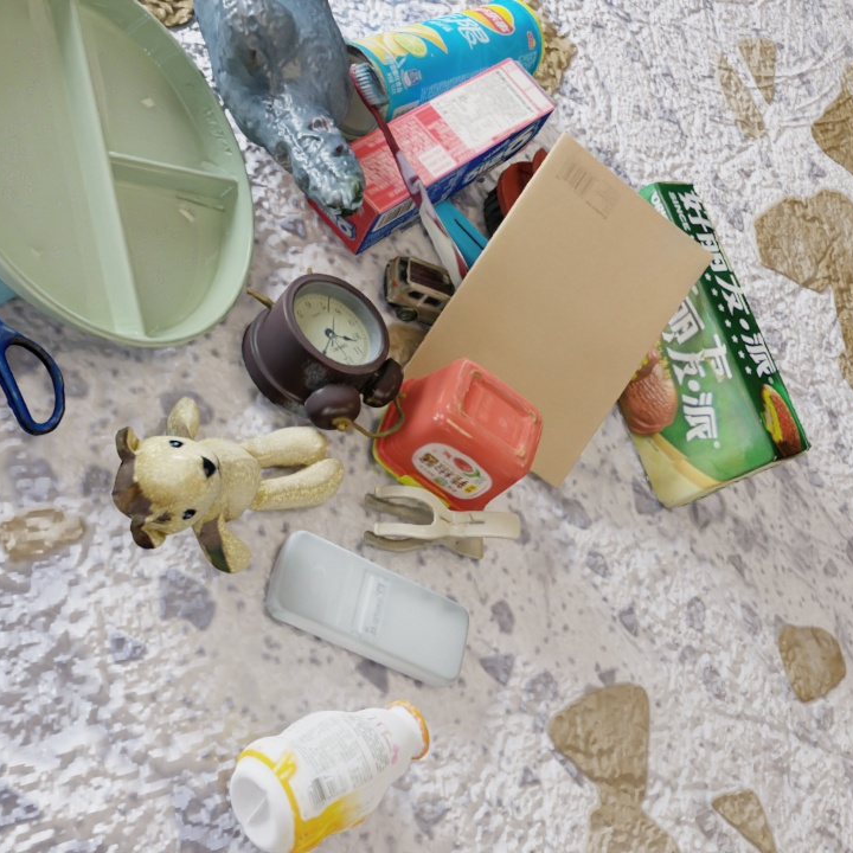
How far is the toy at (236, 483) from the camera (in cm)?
61.3
